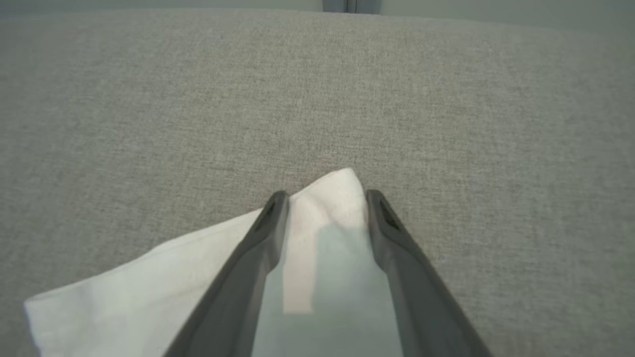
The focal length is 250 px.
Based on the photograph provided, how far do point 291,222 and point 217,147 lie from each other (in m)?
0.050

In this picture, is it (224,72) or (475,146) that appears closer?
(475,146)

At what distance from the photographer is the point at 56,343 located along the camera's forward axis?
0.087 meters

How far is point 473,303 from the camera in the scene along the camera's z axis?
3.51 inches

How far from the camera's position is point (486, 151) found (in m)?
0.109

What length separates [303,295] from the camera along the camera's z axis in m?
0.092

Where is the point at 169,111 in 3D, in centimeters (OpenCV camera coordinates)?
(-7.5, -3.3, 12.3)

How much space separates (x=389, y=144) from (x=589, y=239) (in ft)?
0.295

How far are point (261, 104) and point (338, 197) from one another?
61mm

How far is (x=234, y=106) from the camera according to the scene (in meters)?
0.123

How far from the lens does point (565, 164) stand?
0.106 m

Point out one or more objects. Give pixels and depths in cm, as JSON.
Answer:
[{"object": "white sleeve", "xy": [149, 283], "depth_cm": 9.5}]

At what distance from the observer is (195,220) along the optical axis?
102 mm

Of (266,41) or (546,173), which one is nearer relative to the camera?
(546,173)

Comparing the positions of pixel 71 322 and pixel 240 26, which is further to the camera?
pixel 240 26

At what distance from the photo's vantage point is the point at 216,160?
0.367 feet

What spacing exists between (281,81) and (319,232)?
80 mm

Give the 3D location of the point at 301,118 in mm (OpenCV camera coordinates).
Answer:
(-8, -29, 119)
